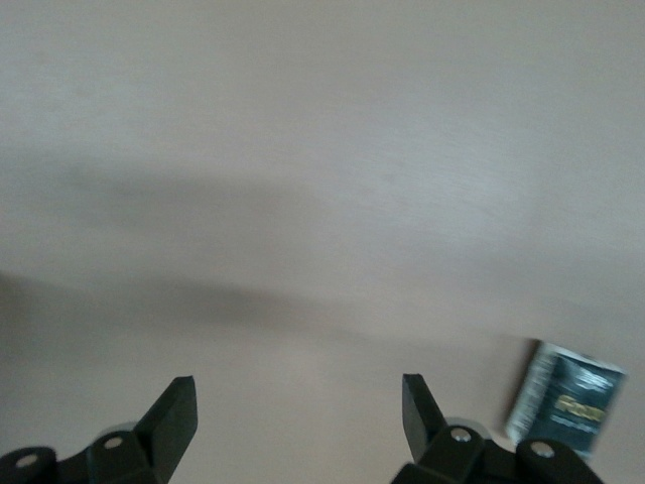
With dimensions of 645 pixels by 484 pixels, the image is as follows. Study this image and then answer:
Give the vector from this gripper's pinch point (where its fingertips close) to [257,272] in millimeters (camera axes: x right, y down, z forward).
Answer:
(-35, -40, 101)

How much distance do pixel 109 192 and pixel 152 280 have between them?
64mm

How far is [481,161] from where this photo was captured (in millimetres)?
263

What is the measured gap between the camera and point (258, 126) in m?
0.251

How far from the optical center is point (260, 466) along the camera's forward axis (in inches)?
11.19

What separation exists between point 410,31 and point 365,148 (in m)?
0.079

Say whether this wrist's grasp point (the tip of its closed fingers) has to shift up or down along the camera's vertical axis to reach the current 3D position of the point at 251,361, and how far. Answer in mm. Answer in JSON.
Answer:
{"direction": "down", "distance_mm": 23}

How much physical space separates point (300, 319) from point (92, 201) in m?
0.157

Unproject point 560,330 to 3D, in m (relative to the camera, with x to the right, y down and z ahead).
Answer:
(0.173, 0.064, 0.284)

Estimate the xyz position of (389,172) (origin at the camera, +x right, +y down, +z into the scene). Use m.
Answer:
(0.043, -0.047, 0.260)

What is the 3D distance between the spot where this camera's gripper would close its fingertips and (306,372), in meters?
0.117

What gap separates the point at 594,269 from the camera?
279 mm

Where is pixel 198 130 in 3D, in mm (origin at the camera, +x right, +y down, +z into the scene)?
(-81, -72, 249)

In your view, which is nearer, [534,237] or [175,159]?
[175,159]

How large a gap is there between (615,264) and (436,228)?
0.136 meters

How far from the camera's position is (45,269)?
255 mm

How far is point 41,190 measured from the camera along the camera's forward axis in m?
0.248

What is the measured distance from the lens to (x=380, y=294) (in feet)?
0.892

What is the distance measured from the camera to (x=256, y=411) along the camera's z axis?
0.278m

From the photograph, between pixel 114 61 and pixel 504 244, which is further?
pixel 504 244

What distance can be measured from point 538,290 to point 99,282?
0.305 meters

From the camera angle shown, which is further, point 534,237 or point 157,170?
point 534,237

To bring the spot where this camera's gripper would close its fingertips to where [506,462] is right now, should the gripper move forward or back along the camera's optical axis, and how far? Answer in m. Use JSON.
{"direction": "back", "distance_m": 0.062}

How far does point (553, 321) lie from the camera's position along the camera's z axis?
283 millimetres

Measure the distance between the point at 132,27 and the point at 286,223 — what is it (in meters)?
0.153
